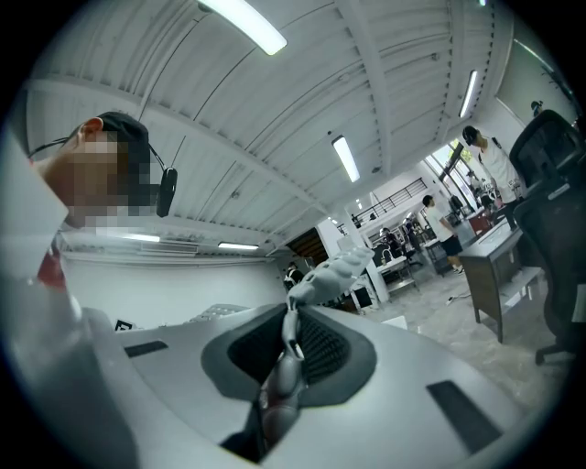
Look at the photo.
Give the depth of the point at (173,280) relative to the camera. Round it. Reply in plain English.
The z-distance from the camera to the point at (173,280) is 278 cm.
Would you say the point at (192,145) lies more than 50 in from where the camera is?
Yes.
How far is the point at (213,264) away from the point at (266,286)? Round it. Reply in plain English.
The segment joining the point at (213,264) and the point at (266,286) has a length of 207 cm.
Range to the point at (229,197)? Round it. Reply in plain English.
The depth of the point at (229,197) is 310 cm.
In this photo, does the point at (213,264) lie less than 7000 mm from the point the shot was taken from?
Yes.
